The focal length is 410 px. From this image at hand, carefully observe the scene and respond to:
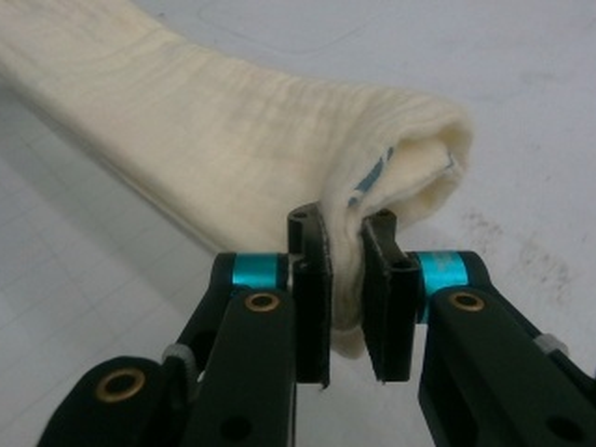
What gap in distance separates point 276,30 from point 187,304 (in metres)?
0.25

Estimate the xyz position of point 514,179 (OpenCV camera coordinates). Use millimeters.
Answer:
(106, -21, 197)

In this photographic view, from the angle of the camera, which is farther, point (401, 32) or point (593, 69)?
point (401, 32)

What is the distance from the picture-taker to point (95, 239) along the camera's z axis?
0.623 ft

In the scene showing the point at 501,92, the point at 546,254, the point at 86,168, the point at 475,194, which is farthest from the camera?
the point at 501,92

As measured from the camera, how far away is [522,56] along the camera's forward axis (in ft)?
0.90

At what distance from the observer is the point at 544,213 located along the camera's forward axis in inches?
7.17

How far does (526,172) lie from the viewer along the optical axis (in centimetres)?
20.0

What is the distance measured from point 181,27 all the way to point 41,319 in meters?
0.27

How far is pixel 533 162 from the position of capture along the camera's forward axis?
8.04 inches

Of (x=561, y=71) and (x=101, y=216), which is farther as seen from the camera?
(x=561, y=71)

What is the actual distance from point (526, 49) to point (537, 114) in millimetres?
80

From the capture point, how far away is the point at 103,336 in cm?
15.6

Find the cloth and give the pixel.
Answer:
[181,120]

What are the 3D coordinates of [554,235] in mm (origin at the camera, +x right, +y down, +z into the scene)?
(110, 5, 174)

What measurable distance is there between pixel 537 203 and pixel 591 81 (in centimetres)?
12.2

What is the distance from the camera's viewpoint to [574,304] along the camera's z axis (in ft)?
0.50

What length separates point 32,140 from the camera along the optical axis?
24.6 cm
